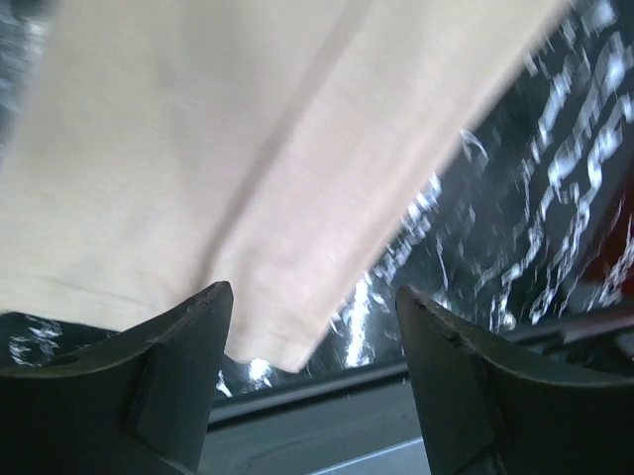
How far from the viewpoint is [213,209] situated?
22.5 cm

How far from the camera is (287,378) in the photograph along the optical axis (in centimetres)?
33.0

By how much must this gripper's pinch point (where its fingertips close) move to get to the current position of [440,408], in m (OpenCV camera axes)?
(0.033, 0.023, -0.052)

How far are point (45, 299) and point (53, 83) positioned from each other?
122 mm

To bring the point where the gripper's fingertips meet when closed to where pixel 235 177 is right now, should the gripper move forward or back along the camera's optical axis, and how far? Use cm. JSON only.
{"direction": "forward", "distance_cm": 7.0}

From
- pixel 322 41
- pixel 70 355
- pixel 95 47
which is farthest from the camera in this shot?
pixel 322 41

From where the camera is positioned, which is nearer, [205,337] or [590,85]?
[205,337]

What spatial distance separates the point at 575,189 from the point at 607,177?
1.38 inches

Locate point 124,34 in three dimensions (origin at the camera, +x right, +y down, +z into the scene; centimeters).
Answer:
(-8.5, -9.1, 16.7)

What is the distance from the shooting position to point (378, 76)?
0.216 metres

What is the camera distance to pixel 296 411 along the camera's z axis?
1.175ft

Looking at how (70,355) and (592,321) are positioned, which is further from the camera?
(592,321)

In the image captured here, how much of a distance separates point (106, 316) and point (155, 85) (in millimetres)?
144

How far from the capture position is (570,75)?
0.261m

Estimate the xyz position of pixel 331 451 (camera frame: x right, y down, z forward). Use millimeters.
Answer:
(14, 227, 414)

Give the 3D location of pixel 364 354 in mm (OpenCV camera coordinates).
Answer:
(41, 103, 349)

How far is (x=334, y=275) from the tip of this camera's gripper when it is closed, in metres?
0.135

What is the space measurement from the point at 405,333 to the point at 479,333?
0.045 m

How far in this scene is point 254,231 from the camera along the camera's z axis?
0.794 ft

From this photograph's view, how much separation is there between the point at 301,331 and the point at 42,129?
205 mm

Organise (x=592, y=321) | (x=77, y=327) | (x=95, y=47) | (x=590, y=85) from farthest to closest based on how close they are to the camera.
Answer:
1. (x=592, y=321)
2. (x=590, y=85)
3. (x=77, y=327)
4. (x=95, y=47)

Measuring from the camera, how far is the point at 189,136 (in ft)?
0.653

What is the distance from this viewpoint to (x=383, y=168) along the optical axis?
0.249 m

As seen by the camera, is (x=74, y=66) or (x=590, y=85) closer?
(x=74, y=66)

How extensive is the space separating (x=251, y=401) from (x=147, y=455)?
27.5 centimetres

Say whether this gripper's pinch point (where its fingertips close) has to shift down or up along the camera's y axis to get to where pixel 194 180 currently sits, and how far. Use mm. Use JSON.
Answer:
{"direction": "up", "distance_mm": 53}

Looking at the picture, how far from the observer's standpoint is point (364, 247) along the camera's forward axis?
279mm
